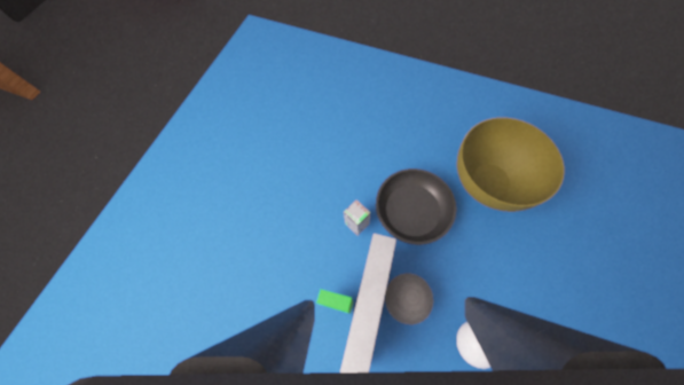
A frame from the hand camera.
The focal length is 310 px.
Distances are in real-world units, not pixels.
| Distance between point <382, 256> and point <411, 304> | 3.4 inches |
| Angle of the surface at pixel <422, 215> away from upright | 90° |
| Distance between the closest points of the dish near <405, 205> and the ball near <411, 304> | 1.7 inches |
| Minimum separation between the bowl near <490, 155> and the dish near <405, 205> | 0.8 inches |
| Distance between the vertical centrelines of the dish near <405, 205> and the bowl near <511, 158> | 5.9 inches |
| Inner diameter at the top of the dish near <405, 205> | 4.7 inches |
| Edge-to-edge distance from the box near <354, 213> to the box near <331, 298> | 3.9 inches |
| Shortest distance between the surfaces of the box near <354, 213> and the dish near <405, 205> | 0.5 inches |
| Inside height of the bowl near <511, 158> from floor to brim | 3.1 inches |
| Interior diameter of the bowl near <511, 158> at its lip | 5.8 inches |
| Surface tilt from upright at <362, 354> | 90° |
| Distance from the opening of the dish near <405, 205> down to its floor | 1.0 inches |
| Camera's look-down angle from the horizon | 68° |
